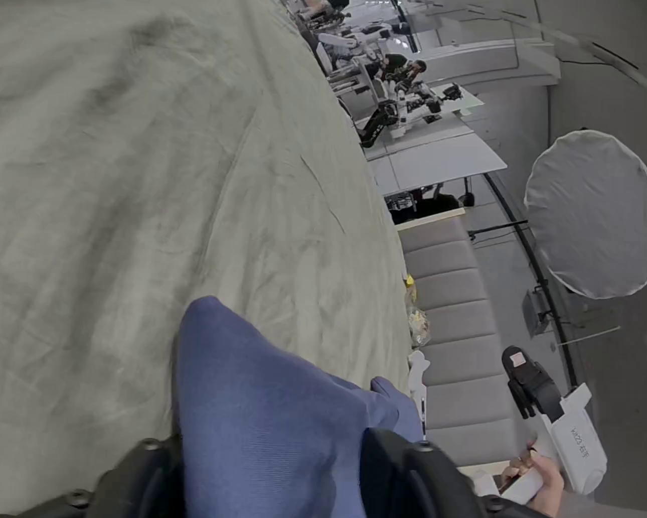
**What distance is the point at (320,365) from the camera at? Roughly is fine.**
The point at (320,365) sits about 20 centimeters away.

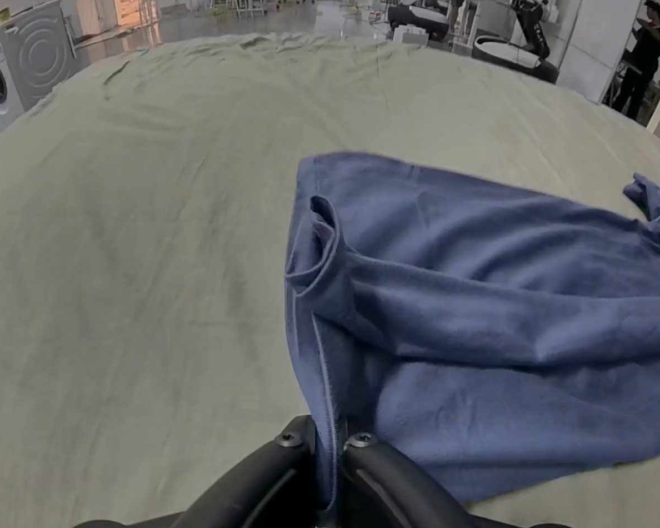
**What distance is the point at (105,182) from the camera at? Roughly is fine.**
The point at (105,182) sits about 27 centimeters away.

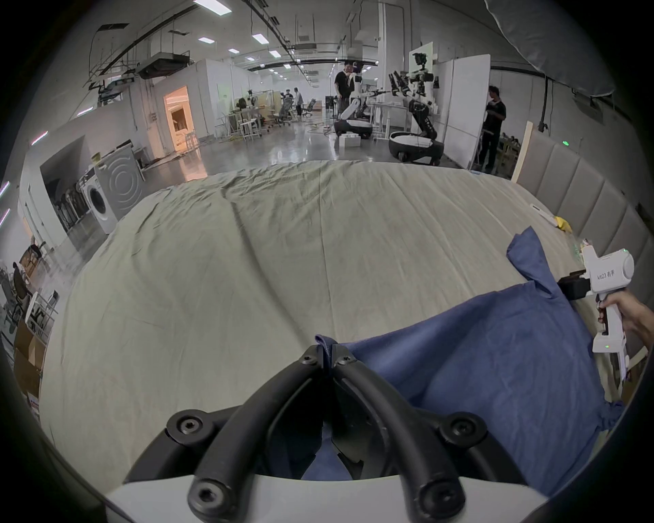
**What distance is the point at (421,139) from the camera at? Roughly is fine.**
The point at (421,139) sits about 190 centimeters away.

